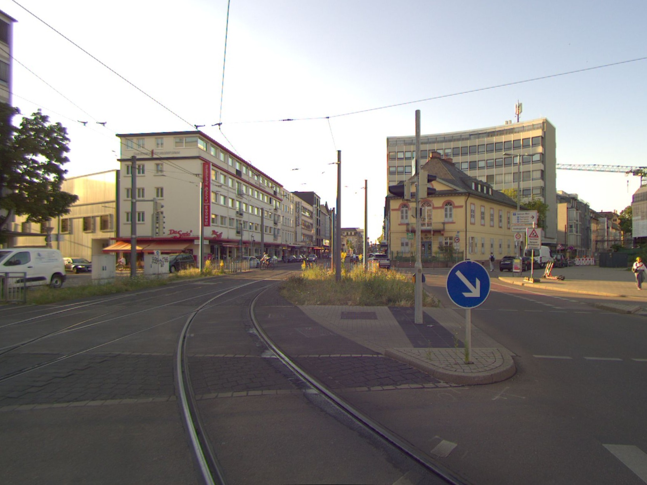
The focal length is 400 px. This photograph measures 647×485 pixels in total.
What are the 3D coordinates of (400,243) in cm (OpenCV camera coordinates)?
(1021, 16, 5242)

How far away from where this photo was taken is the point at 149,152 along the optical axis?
162 ft

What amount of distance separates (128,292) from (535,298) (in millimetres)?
15520

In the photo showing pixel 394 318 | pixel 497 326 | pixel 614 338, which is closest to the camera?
pixel 614 338

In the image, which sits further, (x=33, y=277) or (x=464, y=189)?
(x=464, y=189)

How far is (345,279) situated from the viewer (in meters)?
20.3

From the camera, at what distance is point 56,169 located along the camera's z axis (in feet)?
90.5

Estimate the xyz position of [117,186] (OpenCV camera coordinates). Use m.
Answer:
(-25.45, -6.59, 49.92)

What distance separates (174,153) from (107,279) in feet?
108

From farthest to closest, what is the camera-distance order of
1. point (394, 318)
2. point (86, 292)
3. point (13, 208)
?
1. point (13, 208)
2. point (86, 292)
3. point (394, 318)

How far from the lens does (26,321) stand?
9.13 metres

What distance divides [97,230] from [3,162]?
26.8 metres

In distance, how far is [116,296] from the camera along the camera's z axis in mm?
14672

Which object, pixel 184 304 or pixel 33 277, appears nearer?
pixel 184 304

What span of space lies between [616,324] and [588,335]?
6.72 ft

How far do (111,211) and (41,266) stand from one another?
36.4m

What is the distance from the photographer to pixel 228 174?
58298 mm

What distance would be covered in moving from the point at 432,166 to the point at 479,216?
911 centimetres

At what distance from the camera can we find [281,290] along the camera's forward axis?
15775 mm

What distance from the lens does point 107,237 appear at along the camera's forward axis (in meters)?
51.5

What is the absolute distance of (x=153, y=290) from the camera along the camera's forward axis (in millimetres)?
16796

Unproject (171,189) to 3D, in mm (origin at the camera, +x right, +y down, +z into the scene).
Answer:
(-18391, -6146, 48855)

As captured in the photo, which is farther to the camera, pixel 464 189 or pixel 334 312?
pixel 464 189
